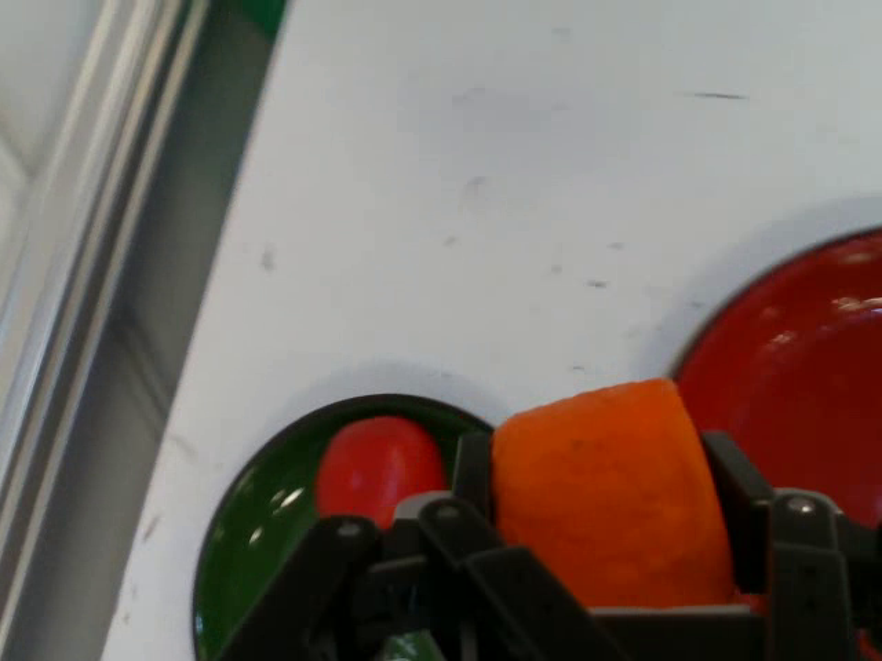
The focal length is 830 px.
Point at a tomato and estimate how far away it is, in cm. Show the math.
Pixel: (376, 466)
Edge pixels: (319, 472), (445, 472)
Apparent size = 445 − 319 = 126 px
Physical size ≈ 6.5 cm
Distance from the camera = focal length × physical size / apparent size = 830 × 6.5 / 126 = 42.8 cm
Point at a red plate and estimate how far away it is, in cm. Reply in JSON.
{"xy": [800, 344], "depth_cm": 42.4}
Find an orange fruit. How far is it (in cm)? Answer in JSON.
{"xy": [608, 495], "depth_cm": 15.4}
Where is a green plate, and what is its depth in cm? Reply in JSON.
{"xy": [255, 530], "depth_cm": 48.6}
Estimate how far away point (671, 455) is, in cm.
15.6
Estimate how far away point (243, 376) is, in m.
0.530
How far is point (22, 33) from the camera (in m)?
0.579
